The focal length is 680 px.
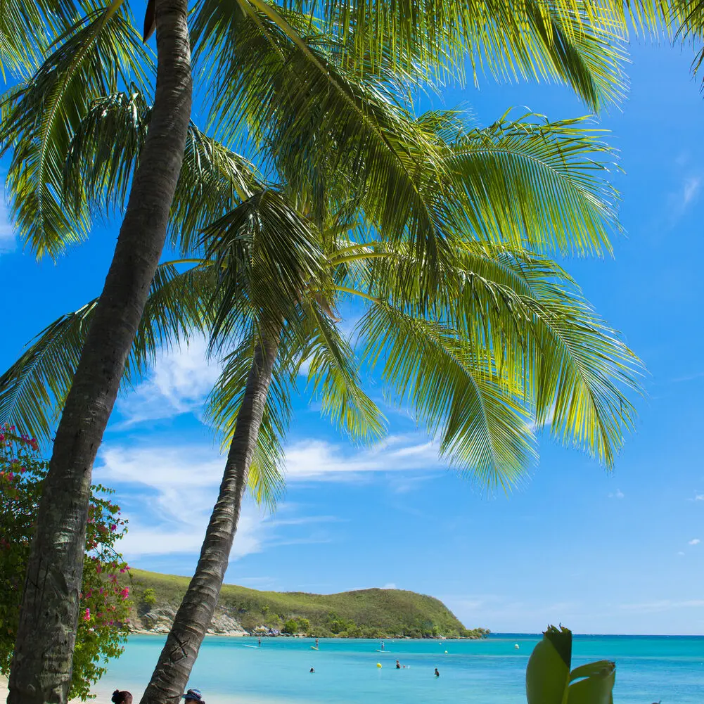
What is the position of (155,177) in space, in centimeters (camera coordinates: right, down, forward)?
(-115, -102, 398)

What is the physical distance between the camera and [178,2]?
4.62 m

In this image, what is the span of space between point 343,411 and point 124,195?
5.37m

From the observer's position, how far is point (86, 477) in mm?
3217

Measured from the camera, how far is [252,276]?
4621 mm

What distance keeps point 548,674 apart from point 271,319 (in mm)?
4308

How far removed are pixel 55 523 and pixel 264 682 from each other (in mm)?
36602

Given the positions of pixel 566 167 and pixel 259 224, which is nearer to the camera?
pixel 259 224

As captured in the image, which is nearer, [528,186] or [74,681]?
[74,681]

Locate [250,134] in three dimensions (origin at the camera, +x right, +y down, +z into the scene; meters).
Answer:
(-1.13, -2.41, 7.56)

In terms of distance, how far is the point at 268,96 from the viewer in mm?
5883

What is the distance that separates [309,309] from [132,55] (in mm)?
2979

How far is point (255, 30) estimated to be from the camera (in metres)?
5.68

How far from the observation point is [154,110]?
4258mm

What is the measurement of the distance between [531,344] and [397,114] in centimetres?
273

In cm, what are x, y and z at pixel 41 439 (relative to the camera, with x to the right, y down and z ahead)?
(-337, 95, 741)

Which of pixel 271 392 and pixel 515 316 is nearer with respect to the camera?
pixel 515 316

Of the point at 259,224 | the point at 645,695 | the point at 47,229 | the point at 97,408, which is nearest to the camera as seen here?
the point at 97,408

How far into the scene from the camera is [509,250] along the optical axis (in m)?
7.24

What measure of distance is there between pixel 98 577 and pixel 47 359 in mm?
2834

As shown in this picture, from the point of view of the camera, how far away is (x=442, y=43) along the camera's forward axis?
5262mm

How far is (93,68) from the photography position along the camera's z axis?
621 centimetres

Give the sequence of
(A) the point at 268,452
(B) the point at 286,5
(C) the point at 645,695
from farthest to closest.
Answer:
(C) the point at 645,695 → (A) the point at 268,452 → (B) the point at 286,5
